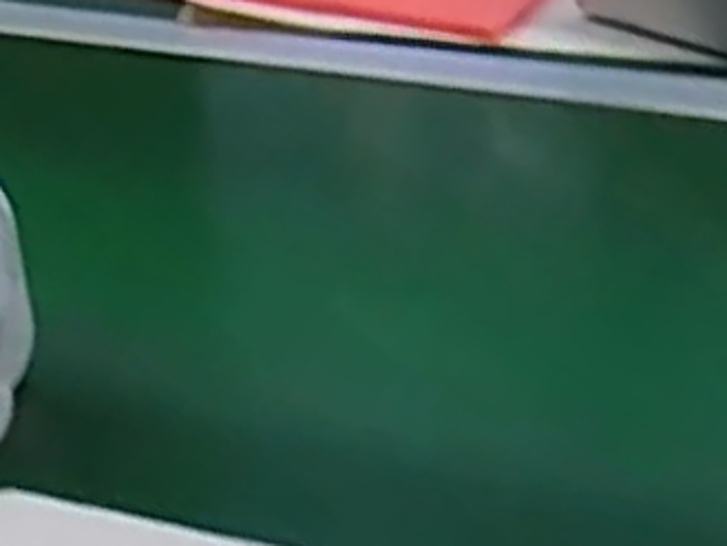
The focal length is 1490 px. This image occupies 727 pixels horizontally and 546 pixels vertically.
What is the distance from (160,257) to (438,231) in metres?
0.27

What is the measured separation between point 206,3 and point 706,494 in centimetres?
78.5

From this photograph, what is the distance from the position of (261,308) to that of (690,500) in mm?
453

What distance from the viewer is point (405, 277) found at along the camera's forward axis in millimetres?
1443

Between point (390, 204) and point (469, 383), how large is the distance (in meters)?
0.20

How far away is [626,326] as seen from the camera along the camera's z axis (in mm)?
1427

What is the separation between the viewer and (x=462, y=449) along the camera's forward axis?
149.5cm

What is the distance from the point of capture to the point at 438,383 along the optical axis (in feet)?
4.84

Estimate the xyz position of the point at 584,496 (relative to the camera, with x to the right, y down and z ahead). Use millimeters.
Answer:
(216, 218, 1474)

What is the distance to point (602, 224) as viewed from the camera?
1402 mm

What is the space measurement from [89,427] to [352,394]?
0.855 feet

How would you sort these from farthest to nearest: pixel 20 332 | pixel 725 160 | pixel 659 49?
pixel 725 160 → pixel 659 49 → pixel 20 332

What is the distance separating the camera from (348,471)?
1500mm

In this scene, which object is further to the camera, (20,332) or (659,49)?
(659,49)

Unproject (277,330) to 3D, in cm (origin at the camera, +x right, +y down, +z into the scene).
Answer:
(-8.4, 5.6, 146.1)

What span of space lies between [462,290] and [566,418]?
16.2 cm

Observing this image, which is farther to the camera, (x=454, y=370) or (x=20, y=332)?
(x=454, y=370)

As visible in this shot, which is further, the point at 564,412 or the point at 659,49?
the point at 564,412

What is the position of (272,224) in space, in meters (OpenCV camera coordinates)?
(-0.087, -0.047, 1.422)

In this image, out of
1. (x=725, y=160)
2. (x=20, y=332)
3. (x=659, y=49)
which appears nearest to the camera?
(x=20, y=332)

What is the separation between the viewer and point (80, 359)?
4.812ft

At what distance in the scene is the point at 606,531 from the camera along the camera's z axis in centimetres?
147.6

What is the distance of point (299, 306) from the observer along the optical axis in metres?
1.46
